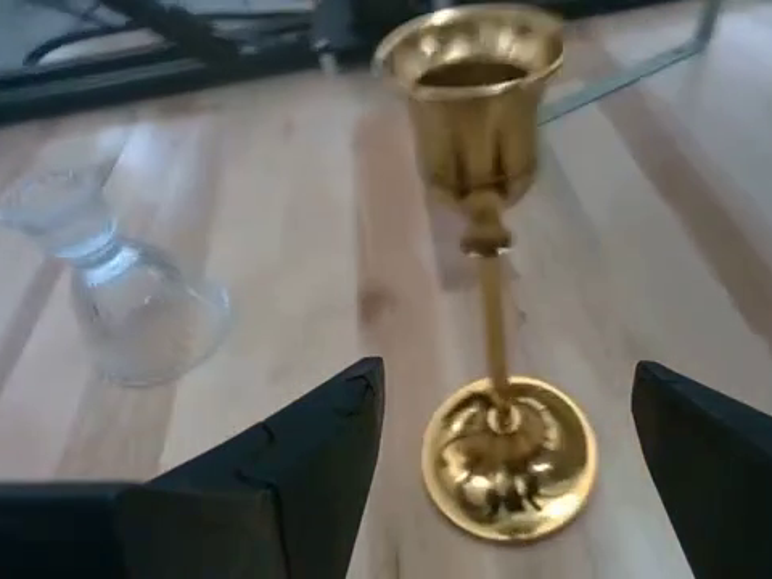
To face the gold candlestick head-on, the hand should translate 0.8 centimetres to the left and 4.5 centimetres up.
